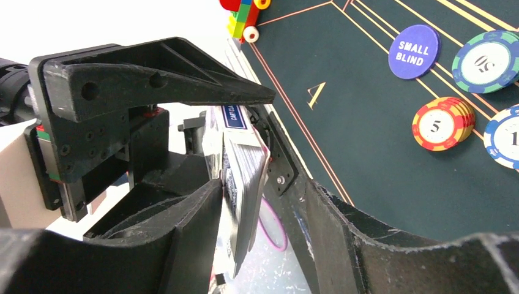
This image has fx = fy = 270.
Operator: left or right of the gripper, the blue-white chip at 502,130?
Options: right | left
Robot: right
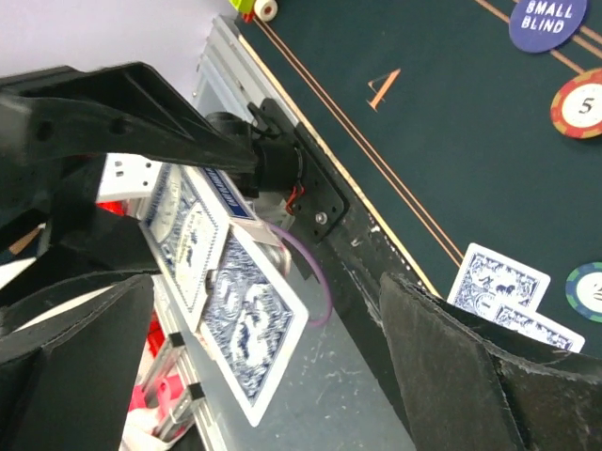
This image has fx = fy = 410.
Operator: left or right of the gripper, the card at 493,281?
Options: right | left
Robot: right
